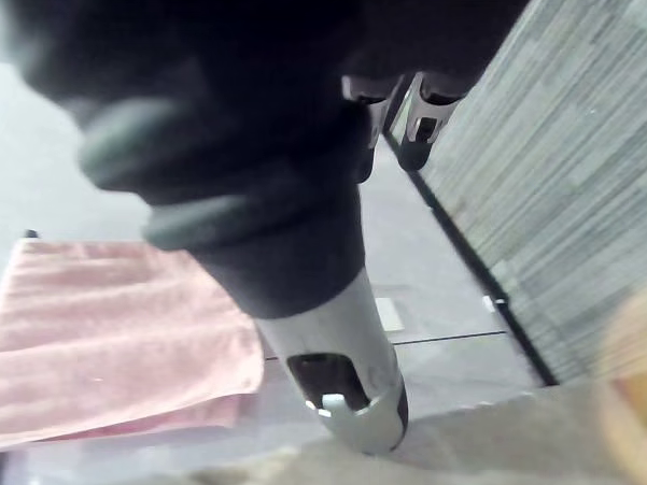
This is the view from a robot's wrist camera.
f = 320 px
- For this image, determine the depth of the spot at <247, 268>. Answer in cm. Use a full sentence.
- Looking through the camera, the spot at <247, 268> is about 7.7 cm away.
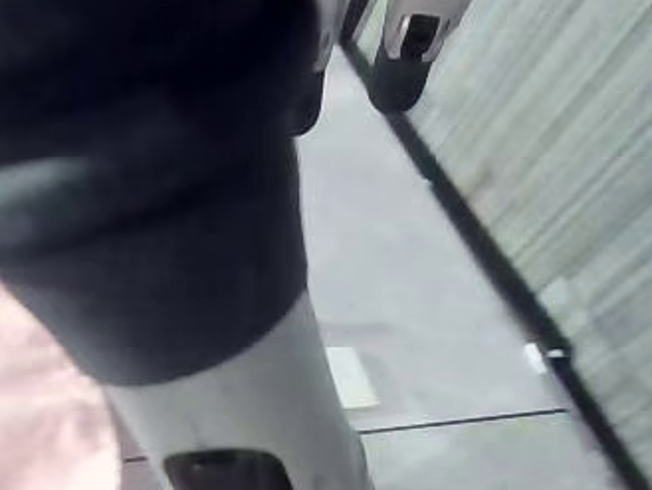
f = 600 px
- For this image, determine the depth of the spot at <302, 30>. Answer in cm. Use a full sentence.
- Looking through the camera, the spot at <302, 30> is about 6.6 cm away.
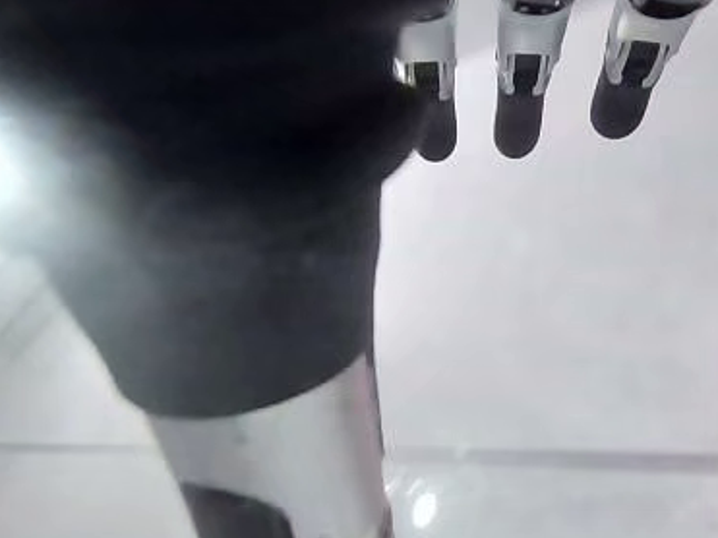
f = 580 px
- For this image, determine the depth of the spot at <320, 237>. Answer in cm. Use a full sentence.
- Looking through the camera, the spot at <320, 237> is about 6.0 cm away.
